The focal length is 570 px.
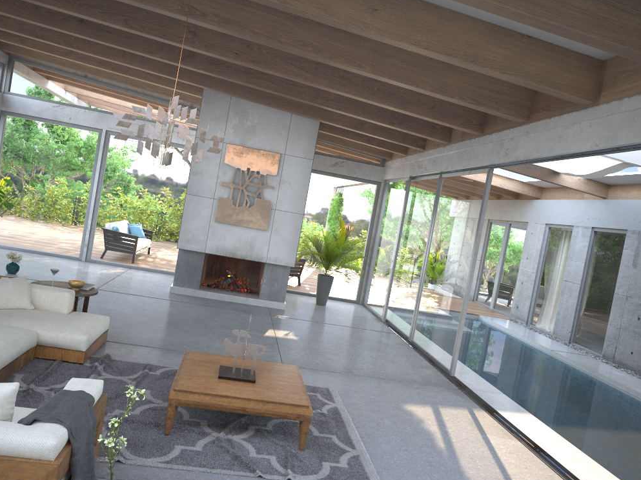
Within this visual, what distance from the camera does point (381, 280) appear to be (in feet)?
36.8

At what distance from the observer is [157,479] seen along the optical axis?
3.50 meters

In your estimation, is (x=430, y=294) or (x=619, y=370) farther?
(x=619, y=370)

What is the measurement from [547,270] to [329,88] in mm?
8609

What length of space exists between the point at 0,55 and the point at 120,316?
6.52 meters

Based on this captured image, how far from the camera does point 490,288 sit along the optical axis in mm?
16094

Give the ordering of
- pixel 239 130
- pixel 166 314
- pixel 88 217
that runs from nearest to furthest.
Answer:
pixel 166 314 → pixel 239 130 → pixel 88 217

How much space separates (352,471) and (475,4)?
3.27 m

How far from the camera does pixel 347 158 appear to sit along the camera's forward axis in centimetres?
1218

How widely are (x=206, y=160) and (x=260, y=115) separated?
3.95 ft

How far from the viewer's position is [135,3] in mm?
5566

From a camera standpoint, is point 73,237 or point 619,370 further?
point 73,237

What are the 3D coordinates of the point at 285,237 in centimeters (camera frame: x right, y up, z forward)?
(-61, 5, 1001)

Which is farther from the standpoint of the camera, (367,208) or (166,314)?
(367,208)

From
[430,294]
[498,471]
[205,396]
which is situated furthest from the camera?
[430,294]

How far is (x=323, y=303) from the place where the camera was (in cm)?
1128

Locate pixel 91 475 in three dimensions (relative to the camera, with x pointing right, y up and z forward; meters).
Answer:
(-1.26, -1.29, 3.15)

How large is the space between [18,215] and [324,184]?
6181 mm

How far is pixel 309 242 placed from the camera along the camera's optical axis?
12248mm

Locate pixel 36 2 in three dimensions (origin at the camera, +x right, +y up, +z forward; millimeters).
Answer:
(-3236, 2703, 6545)

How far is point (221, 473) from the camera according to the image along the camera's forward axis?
3712 mm

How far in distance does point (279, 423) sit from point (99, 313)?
377 cm

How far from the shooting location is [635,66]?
178 inches
